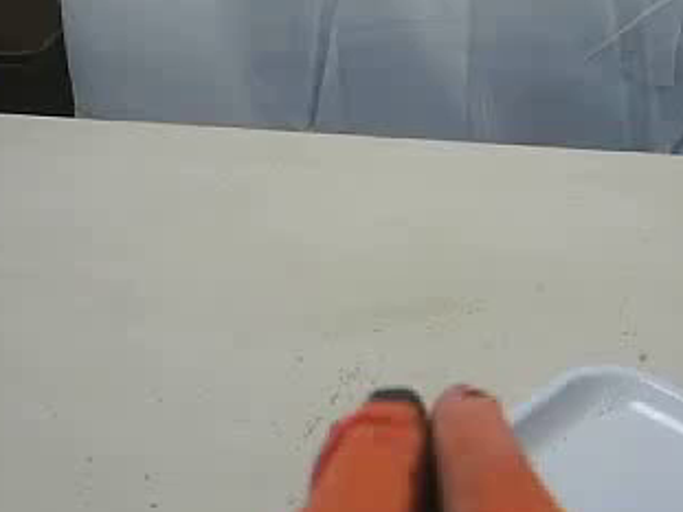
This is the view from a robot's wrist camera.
closer to camera: the spot at pixel (1,271) or the spot at pixel (244,499)? Reply in plain English. That would be the spot at pixel (244,499).
distance camera the spot at pixel (339,392)
Reply in plain English. 0.487 meters or so.
How far apart, point to point, are the spot at pixel (431,27) and the spot at pixel (339,392)? Reply in plain English. Around 0.407 meters.
